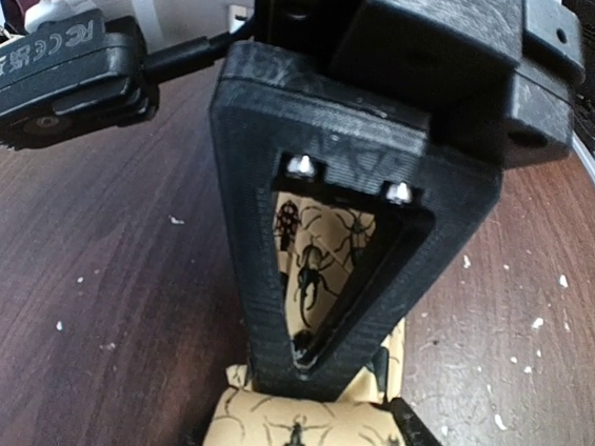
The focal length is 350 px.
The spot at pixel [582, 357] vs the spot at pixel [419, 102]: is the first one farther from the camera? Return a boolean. True
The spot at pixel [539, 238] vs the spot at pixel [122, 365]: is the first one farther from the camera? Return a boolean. True
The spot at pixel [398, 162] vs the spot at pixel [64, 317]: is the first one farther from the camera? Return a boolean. False
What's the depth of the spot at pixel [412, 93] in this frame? Around 6.1 centimeters
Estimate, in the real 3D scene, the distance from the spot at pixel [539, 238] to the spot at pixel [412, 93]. Around 13.8 centimeters
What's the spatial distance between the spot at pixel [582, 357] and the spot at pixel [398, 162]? Around 12.6 centimeters
